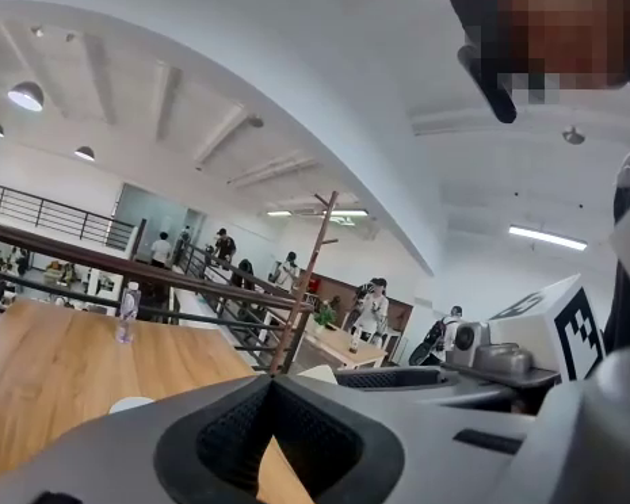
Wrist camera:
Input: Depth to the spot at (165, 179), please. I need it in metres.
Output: Estimated at 4.80 metres.
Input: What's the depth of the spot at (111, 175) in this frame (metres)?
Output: 3.76 metres or so.
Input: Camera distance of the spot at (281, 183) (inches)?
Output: Around 207 inches.
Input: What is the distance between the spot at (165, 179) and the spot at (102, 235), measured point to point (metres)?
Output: ~2.44 metres
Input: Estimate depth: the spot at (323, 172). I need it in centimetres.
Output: I'd say 427 centimetres.
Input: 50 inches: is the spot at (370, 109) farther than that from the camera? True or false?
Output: true
